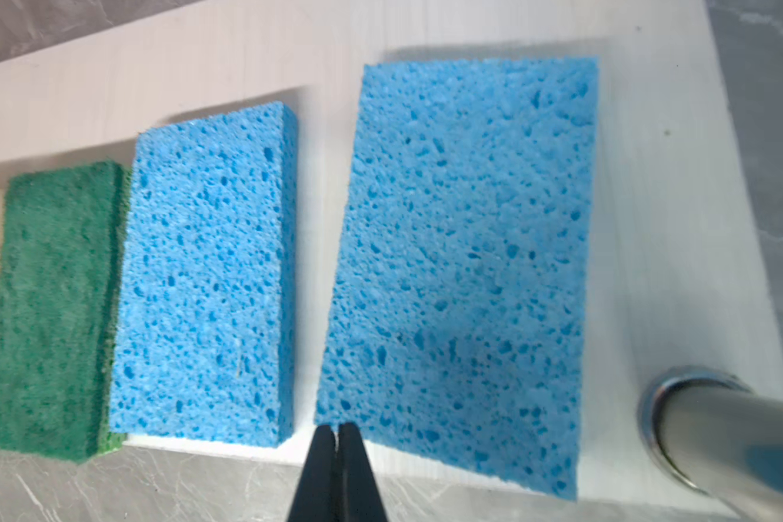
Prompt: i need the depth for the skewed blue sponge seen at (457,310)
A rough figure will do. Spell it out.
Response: Thirteen centimetres.

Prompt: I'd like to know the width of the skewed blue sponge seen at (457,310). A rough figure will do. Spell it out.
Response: Eight centimetres.

